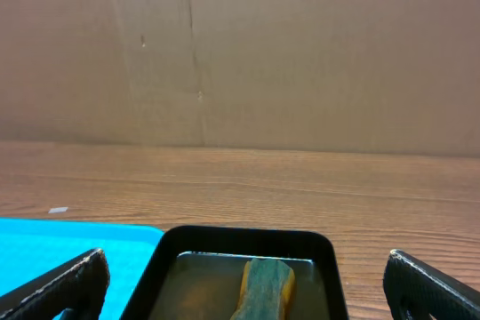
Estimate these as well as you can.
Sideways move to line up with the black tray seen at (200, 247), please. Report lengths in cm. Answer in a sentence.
The left/right displacement of the black tray relative to the tool tip is 5.4 cm left.

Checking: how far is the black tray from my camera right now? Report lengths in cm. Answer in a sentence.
The range from the camera to the black tray is 34.5 cm.

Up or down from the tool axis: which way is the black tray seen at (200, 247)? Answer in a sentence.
In the end effector's frame, the vertical direction toward the black tray seen at (200, 247) is down.

